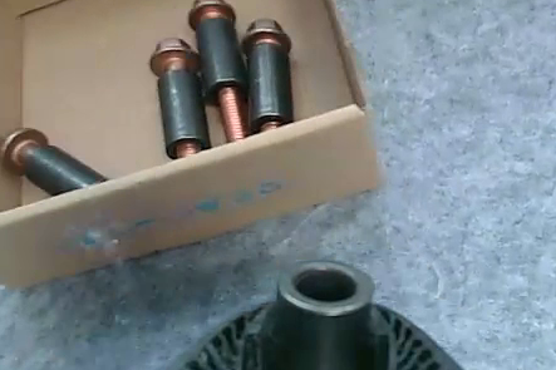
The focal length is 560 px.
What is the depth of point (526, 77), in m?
0.226
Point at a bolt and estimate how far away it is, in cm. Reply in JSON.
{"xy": [212, 18], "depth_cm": 24.2}
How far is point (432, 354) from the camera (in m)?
0.106
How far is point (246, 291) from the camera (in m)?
0.210
